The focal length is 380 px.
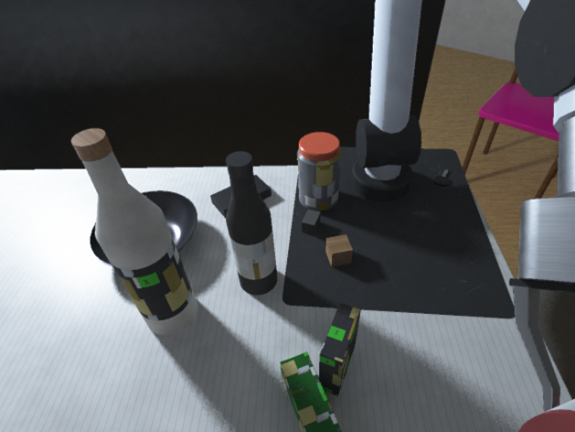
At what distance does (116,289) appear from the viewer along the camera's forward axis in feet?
1.96

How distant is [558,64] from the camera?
28.3 centimetres

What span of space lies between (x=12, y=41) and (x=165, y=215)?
2.375 ft

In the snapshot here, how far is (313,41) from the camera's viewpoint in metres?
0.96

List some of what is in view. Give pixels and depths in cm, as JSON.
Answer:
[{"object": "block", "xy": [338, 250], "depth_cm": 58.9}, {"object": "bottle", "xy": [250, 228], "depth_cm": 47.7}]

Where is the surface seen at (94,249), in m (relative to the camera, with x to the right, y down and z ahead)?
(-0.311, 0.054, 0.612)

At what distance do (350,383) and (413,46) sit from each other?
1.616ft

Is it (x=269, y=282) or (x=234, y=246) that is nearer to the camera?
(x=234, y=246)

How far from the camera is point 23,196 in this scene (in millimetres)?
773

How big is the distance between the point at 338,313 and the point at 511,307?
0.28 metres

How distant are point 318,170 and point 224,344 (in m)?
0.31

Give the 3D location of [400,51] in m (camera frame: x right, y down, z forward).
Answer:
(0.171, -0.248, 0.573)

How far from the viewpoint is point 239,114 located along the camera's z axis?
43.66 inches

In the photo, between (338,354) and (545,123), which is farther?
(545,123)

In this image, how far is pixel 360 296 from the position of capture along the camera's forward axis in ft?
1.86

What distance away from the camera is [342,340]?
418mm

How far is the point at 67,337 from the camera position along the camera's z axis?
0.54 m
